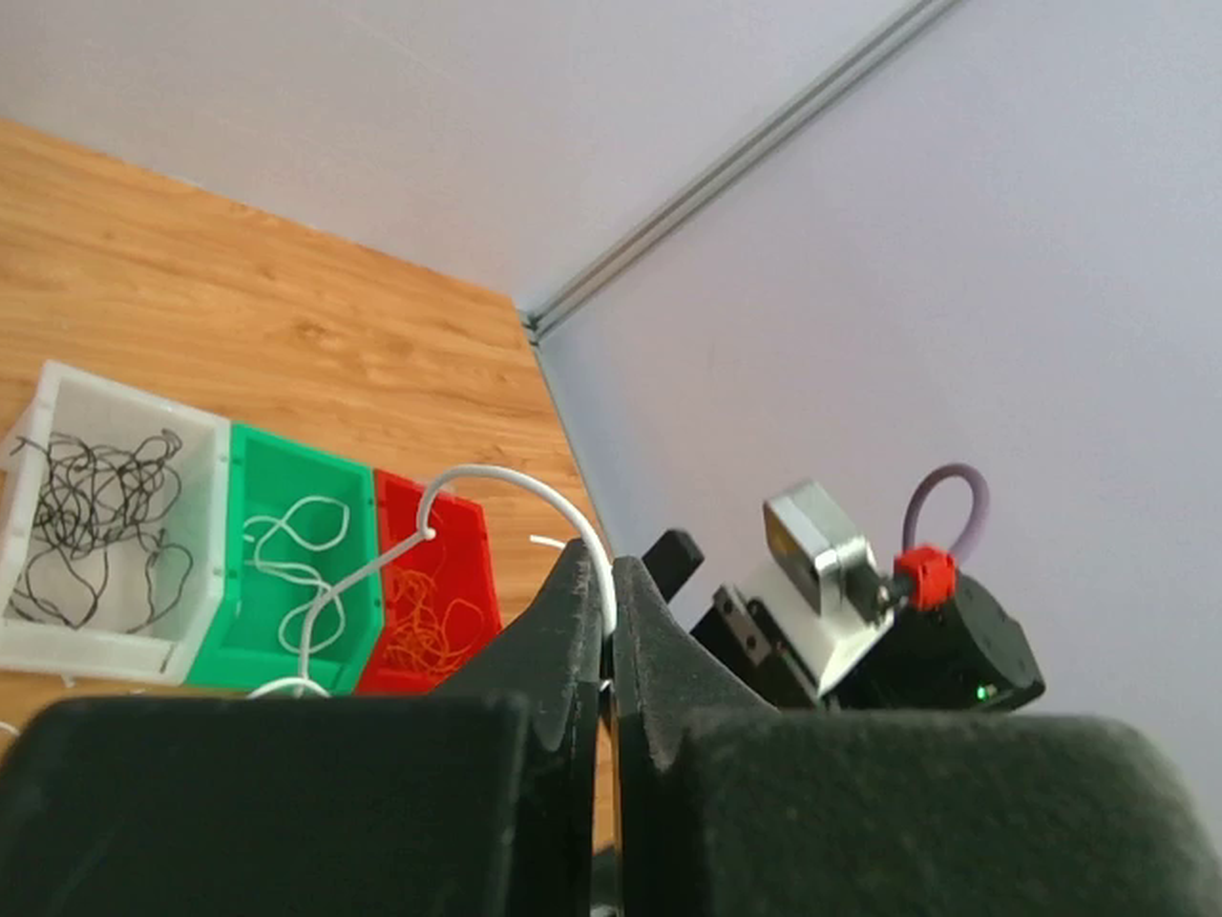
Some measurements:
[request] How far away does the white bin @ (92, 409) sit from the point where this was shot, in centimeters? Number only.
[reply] 53.1
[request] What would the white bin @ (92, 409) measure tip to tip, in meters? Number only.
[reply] 0.187
